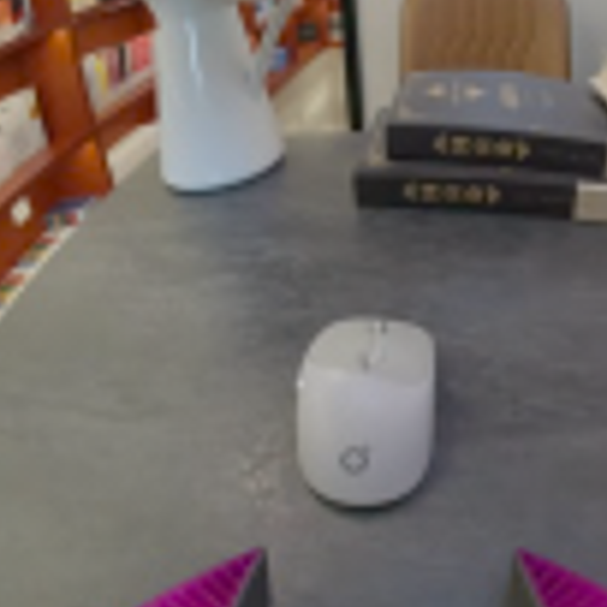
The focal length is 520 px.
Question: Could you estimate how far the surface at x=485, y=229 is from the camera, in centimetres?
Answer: 36.9

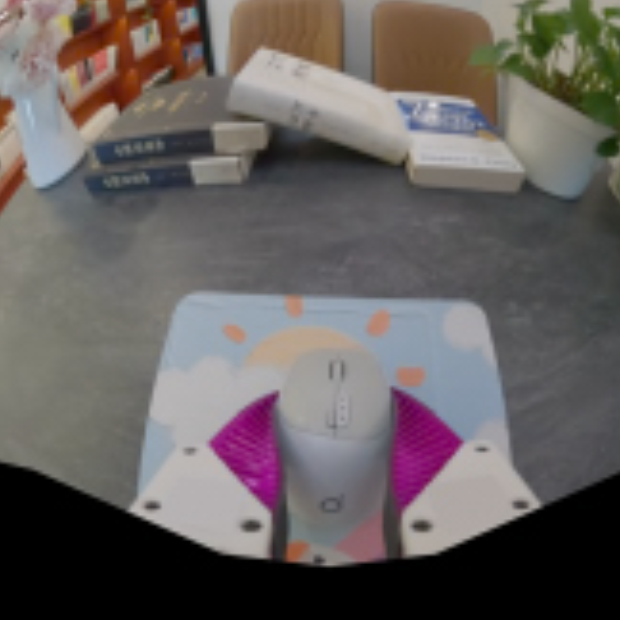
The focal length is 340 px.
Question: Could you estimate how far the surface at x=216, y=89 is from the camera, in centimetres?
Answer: 36.5

